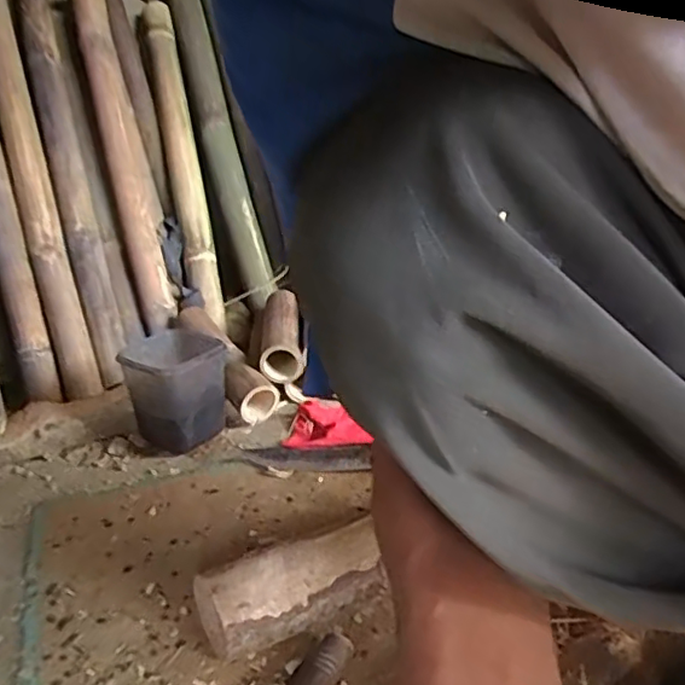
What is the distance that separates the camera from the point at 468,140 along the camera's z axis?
173mm

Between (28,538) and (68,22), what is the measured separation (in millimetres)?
869

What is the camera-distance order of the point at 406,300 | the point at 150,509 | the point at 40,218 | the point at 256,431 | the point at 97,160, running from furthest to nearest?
the point at 97,160 > the point at 40,218 > the point at 256,431 > the point at 150,509 > the point at 406,300

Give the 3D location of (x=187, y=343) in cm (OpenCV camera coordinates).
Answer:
(-20.7, 0.2, 89.8)

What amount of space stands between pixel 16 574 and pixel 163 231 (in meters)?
0.639

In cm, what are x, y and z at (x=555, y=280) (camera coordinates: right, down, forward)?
(5.4, -1.6, 17.2)

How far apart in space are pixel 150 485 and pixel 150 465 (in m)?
0.046

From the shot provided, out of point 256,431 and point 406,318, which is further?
point 256,431

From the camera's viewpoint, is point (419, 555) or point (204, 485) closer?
point (419, 555)

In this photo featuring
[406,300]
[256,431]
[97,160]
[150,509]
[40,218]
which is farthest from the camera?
[97,160]

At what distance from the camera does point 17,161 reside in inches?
40.11

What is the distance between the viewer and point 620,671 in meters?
0.447

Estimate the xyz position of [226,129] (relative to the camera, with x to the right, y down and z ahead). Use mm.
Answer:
(-211, -387, 1225)

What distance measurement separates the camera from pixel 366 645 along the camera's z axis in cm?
54.4

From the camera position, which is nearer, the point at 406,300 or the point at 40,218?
the point at 406,300

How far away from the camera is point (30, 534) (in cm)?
69.4

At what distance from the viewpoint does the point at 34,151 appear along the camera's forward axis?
1.024m

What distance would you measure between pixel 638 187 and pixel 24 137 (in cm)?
104.1

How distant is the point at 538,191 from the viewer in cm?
17.7

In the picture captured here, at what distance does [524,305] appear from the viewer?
0.573 ft

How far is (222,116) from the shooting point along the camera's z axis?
1219mm

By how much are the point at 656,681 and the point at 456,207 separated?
1.344ft

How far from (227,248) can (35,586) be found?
691mm
